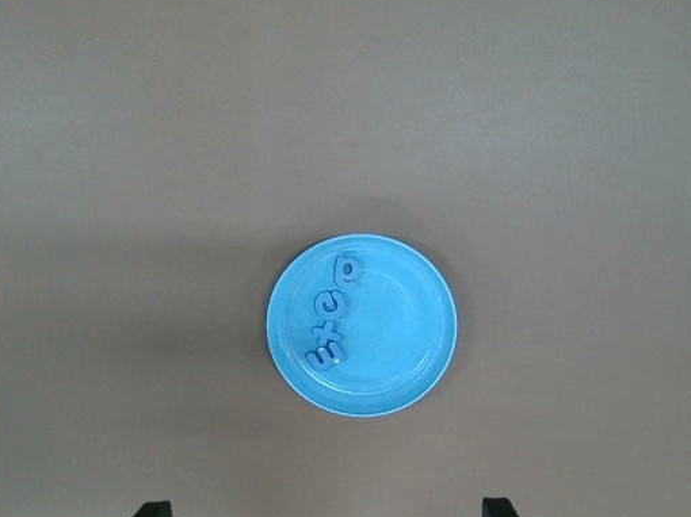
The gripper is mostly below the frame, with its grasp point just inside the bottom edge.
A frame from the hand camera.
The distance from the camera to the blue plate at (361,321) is 22 inches.
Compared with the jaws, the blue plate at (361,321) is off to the right.
